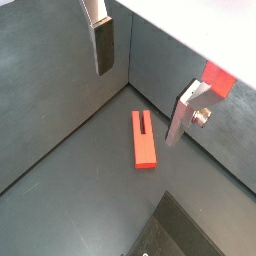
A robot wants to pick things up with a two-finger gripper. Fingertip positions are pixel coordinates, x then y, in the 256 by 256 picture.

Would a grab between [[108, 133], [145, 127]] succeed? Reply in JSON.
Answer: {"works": false, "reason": "finger_hits_object"}

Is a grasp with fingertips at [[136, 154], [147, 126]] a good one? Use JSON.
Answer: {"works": false, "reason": "too_narrow"}

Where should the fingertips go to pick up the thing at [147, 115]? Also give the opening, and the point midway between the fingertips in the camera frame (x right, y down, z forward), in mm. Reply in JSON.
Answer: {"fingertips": [[128, 140], [156, 139]], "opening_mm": 61, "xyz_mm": [37, 17, 333]}

